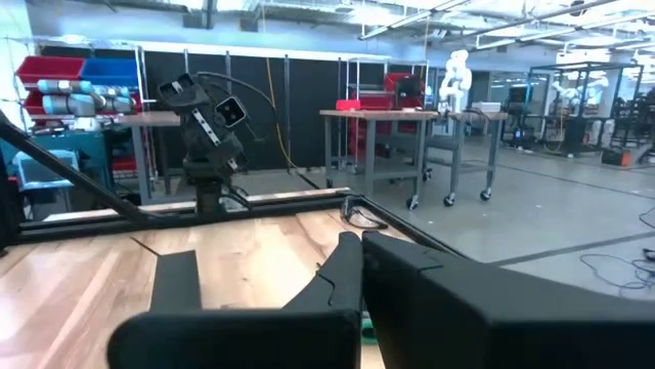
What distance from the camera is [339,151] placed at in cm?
395.5

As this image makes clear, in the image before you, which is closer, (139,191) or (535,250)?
(535,250)

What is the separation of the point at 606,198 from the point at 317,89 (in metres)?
3.55

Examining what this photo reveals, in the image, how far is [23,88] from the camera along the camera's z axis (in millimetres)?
2474

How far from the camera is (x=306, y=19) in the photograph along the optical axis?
4375 mm

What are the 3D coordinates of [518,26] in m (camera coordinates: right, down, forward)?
(2.792, -2.367, 4.852)

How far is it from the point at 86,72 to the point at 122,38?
48.01 inches

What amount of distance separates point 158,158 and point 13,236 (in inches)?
111.72

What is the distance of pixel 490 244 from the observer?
100.59 inches

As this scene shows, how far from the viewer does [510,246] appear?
2.54 meters

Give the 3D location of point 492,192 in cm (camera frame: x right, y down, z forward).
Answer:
(193.6, 6.4, 391.1)

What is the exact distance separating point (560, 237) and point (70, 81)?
3.96 meters

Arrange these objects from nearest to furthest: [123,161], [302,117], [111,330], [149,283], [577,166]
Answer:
[111,330]
[149,283]
[123,161]
[302,117]
[577,166]

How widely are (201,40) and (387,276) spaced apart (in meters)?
4.54

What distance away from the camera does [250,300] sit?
44.2cm

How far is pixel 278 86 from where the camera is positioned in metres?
3.85

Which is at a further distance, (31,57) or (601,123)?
(601,123)

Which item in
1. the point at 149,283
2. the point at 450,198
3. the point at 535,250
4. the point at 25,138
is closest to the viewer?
the point at 149,283

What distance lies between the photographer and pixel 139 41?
3589 millimetres

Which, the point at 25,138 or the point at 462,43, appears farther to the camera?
the point at 462,43

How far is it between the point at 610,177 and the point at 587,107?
4.345 ft

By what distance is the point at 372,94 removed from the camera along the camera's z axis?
413.1cm

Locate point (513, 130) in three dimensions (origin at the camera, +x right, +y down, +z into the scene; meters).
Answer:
(2.974, -0.904, 5.330)
